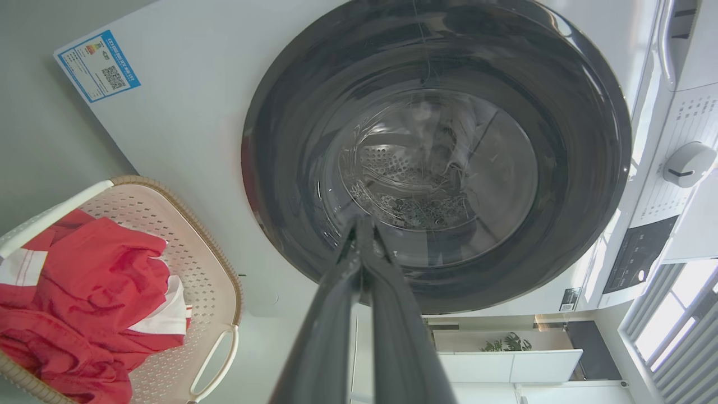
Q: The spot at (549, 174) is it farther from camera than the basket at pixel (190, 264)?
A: no
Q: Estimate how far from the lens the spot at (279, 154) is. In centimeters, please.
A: In camera coordinates, the spot at (279, 154) has a depth of 36.4 centimeters.
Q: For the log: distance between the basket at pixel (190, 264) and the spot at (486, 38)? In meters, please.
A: From the basket at pixel (190, 264) to the spot at (486, 38) it is 0.521 meters.
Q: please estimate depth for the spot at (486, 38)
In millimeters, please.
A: In camera coordinates, the spot at (486, 38) has a depth of 259 millimeters.
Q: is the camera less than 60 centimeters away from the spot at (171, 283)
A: yes
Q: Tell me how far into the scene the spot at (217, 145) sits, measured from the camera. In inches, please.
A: Seen from the camera, the spot at (217, 145) lies at a depth of 15.6 inches.
